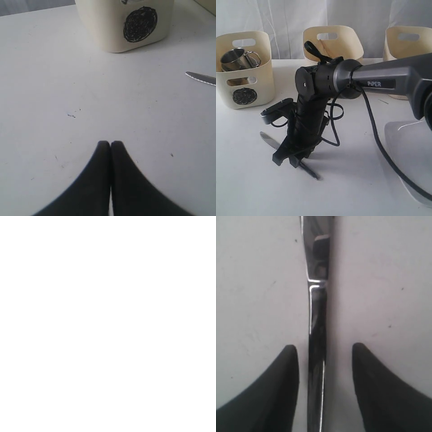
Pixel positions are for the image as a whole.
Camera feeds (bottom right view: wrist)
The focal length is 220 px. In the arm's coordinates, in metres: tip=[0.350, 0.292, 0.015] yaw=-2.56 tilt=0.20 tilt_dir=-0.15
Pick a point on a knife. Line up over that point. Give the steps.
Knife: pixel (317, 306)
Going straight down, the gripper lands at: (320, 369)
Gap right in the image ≈ -0.003 m
Gap up in the image ≈ 0.035 m
Image right, in the arm's axes = (cos(yaw), sin(yaw)) = (cos(-2.56), sin(-2.56)) = (-0.836, -0.549)
Image up, in the arm's axes = (-sin(yaw), cos(yaw)) = (0.549, -0.836)
Move = gap right · image right + gap up · image up = -0.003 · (-0.836, -0.549) + 0.035 · (0.549, -0.836) = (0.022, -0.028) m
Goal = tip + move = (0.350, 0.292) + (0.022, -0.028) = (0.372, 0.264) m
Length of the move = √(0.022² + (-0.028)²) = 0.036 m
Lined up before moving (within 0.02 m)? 0.036 ≥ 0.02, so no
